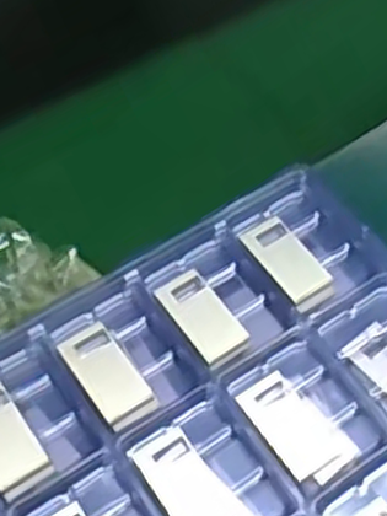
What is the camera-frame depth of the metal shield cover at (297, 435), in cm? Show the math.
Edge pixels: (258, 380), (335, 474)
Real size across the view: about 4.9 cm
Apparent size = sqrt((335 - 258)^2 + (474 - 380)^2) = 122 px
Focal length: about 890 px
Distance = focal length * real size / apparent size = 890 * 4.9 / 122 = 35.7 cm
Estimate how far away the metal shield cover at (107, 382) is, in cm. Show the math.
Edge pixels: (78, 332), (139, 419)
Real size across the view: about 4.4 cm
Apparent size = sqrt((139 - 78)^2 + (419 - 332)^2) = 106 px
Distance = focal length * real size / apparent size = 890 * 4.4 / 106 = 36.9 cm
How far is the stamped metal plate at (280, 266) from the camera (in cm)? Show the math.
Edge pixels: (265, 220), (331, 295)
Real size across the view: about 4.5 cm
Apparent size = sqrt((331 - 265)^2 + (295 - 220)^2) = 100 px
Distance = focal length * real size / apparent size = 890 * 4.5 / 100 = 40.0 cm
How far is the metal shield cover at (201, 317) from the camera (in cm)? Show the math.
Edge pixels: (173, 279), (234, 356)
Real size across the view: about 4.3 cm
Apparent size = sqrt((234 - 173)^2 + (356 - 279)^2) = 98 px
Distance = focal length * real size / apparent size = 890 * 4.3 / 98 = 39.1 cm
